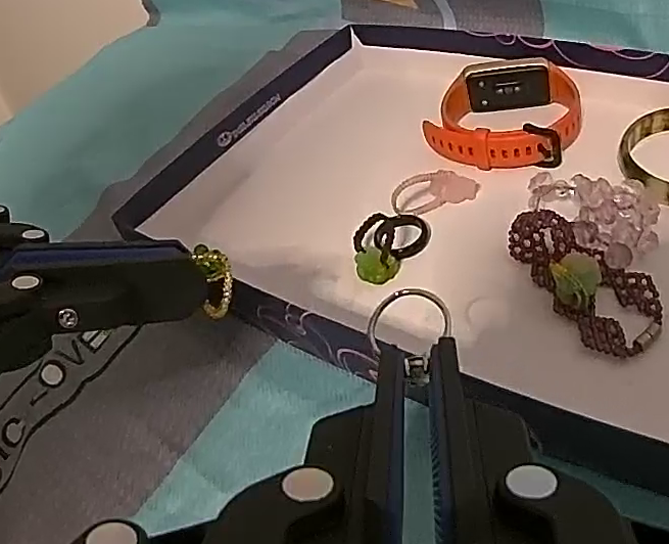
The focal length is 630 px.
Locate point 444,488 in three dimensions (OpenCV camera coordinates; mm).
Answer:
(15, 31, 84)

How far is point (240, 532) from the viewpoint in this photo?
75 mm

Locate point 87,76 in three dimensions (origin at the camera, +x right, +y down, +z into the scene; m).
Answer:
(-0.228, -0.170, 0.516)

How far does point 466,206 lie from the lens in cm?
25.6

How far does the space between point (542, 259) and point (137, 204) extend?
0.180m

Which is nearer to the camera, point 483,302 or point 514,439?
point 514,439

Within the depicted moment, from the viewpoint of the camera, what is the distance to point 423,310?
0.224 m

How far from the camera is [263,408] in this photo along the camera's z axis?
0.217 m

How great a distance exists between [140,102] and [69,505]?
1.022 ft

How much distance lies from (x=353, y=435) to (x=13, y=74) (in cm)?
132.1

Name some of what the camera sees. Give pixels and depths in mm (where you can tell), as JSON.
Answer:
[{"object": "purple bead bracelet", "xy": [587, 279]}, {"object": "silver key ring", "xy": [411, 315]}, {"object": "green bead", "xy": [217, 284], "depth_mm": 174}, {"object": "orange watch", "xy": [511, 110]}, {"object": "green charm", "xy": [377, 268], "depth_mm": 236}]

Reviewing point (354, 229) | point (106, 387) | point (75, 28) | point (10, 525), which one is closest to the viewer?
point (10, 525)

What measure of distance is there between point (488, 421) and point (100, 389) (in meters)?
0.192

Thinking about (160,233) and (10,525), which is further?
(160,233)

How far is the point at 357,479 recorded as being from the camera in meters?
0.088

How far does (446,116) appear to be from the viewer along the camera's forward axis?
0.276 m

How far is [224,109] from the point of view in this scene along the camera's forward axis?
1.240 ft

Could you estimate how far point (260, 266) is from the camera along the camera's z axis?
0.876ft
